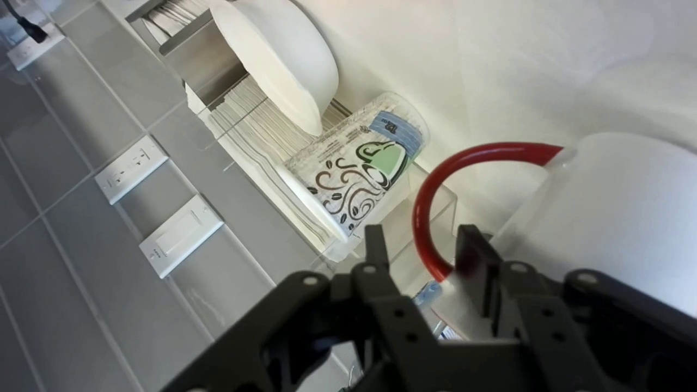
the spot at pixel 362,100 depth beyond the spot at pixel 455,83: 137 mm
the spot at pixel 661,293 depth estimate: 123 mm
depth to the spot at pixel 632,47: 146 mm
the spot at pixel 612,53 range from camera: 154 mm
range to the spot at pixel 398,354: 82 mm
